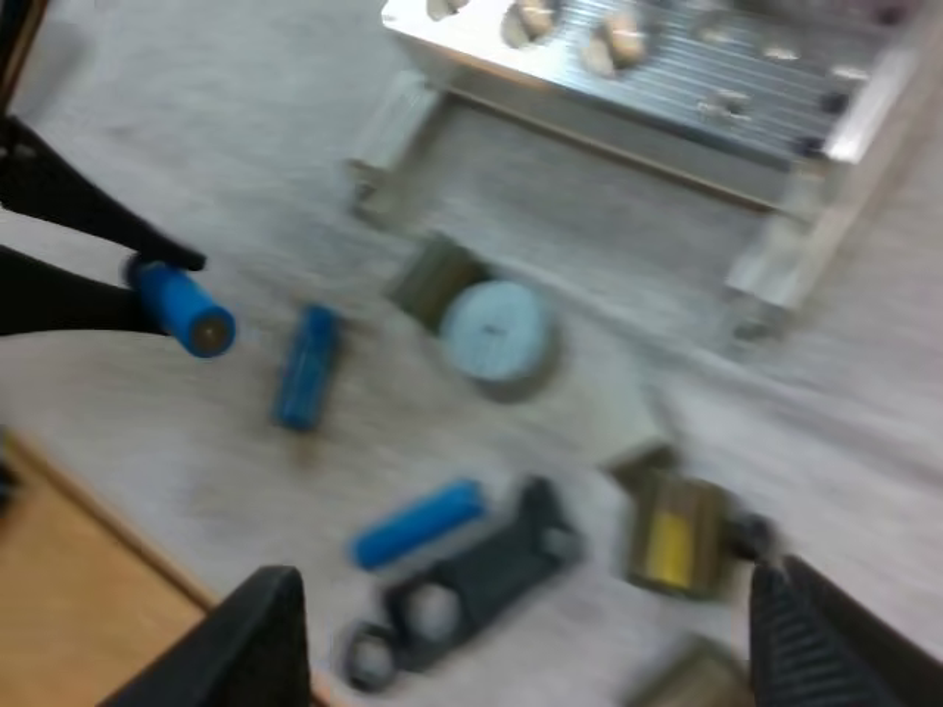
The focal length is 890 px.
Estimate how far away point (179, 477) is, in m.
0.477
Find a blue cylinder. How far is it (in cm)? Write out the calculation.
Location: (457, 504)
Edges: (352, 556), (483, 491)
Apparent size = sqrt((483 - 352)**2 + (556 - 491)**2) = 146 px
Physical size ~ 6.6 cm
Distance from the camera = focal length * physical size / apparent size = 890 * 6.6 / 146 = 40.2 cm
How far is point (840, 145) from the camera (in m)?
0.346
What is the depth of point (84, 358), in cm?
53.6
